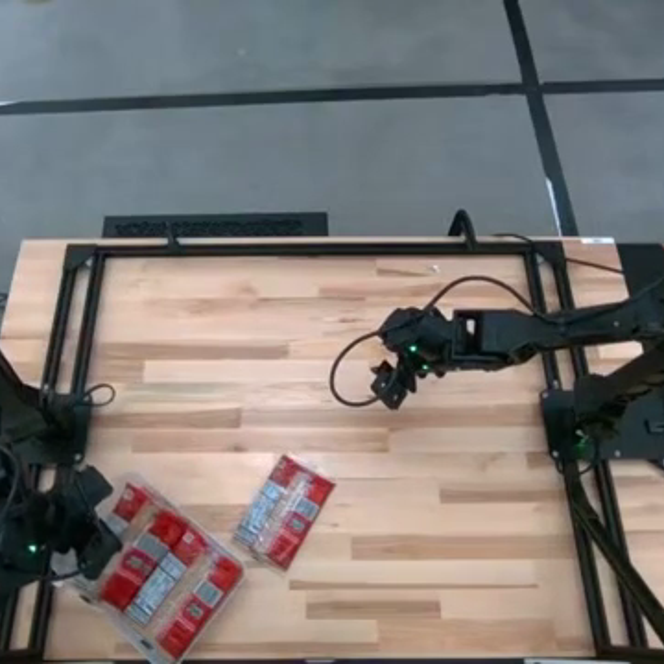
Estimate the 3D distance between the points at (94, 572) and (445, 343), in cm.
54.5
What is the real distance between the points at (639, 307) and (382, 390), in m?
0.359
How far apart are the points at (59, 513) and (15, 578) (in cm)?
10.1
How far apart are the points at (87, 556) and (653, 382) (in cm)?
77.9
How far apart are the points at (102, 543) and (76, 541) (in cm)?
6.2
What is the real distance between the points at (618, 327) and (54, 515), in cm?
73.9
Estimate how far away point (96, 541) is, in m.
0.754
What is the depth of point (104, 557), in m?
0.747
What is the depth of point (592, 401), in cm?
88.6
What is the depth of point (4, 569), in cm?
67.0
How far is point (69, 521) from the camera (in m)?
0.779
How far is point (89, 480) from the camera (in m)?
0.807
